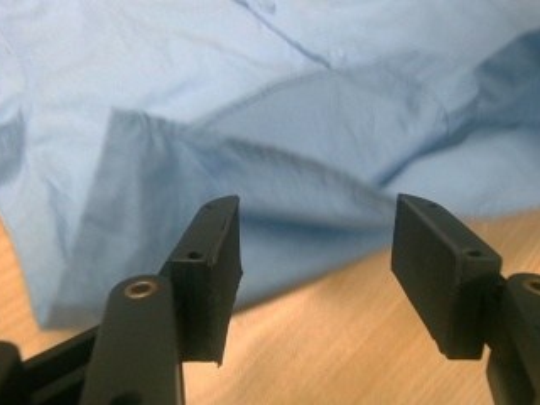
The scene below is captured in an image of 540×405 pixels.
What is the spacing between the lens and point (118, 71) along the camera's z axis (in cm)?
24.1

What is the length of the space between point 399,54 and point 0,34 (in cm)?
27.9

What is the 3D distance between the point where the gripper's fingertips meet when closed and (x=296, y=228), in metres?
0.065

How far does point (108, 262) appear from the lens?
0.542ft

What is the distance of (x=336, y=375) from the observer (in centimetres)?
14.7

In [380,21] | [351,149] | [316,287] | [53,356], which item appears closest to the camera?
[53,356]

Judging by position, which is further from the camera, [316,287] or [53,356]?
[316,287]

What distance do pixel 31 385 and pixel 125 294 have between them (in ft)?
0.064

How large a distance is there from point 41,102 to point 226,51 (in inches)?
4.79

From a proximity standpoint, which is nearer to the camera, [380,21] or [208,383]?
[208,383]

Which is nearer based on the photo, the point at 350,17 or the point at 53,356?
the point at 53,356

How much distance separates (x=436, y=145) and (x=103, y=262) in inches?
7.13

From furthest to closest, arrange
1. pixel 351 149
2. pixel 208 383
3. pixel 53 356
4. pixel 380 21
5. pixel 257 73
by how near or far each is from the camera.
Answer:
1. pixel 380 21
2. pixel 257 73
3. pixel 351 149
4. pixel 208 383
5. pixel 53 356

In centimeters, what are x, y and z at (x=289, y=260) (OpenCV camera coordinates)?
(0.9, 2.7, 17.0)

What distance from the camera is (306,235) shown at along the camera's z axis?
0.175 meters

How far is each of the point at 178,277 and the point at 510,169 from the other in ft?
0.640

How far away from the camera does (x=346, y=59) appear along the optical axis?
0.817 feet

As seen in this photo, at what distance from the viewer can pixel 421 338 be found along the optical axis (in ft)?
0.507

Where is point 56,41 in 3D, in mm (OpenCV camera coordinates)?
(-149, -113, 256)

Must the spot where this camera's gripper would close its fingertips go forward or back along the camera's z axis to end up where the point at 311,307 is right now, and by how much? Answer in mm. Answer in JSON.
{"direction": "forward", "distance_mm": 49}

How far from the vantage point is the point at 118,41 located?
257 mm

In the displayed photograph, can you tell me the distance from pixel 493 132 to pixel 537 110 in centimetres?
3.3

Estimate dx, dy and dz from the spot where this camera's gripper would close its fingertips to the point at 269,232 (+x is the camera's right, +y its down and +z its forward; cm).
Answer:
(-1.4, 0.8, 6.4)

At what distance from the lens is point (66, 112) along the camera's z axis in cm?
22.1

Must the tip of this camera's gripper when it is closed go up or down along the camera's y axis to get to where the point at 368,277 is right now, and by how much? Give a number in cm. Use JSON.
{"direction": "down", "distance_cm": 2.8}

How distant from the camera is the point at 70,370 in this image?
0.064 metres

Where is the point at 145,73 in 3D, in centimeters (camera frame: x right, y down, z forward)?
(-8.1, -8.5, 24.0)
